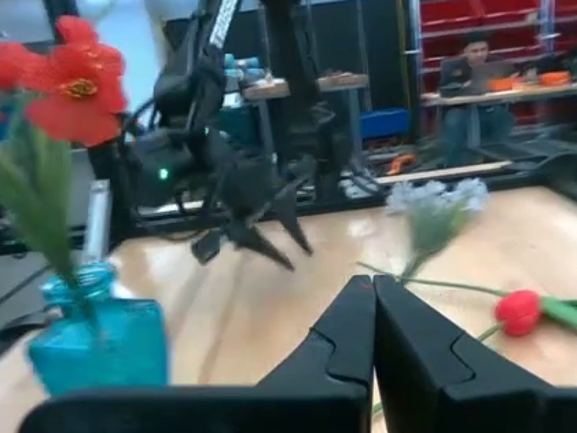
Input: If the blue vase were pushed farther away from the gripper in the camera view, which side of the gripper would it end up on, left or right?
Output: left
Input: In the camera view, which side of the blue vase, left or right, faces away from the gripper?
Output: left
